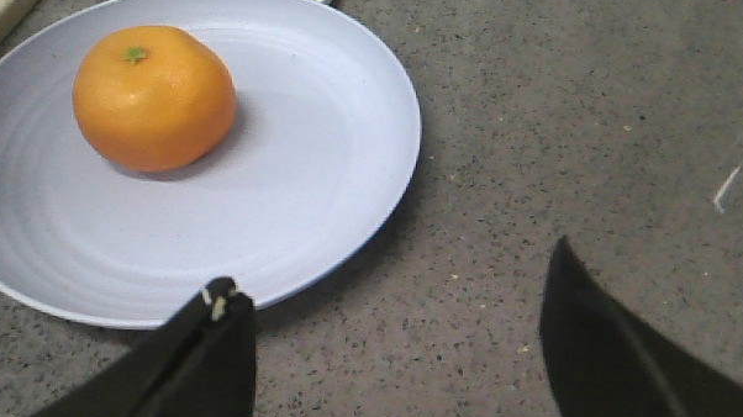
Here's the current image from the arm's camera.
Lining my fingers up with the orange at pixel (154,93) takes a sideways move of 11 cm to the left.
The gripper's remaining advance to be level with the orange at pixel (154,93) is 17 cm.
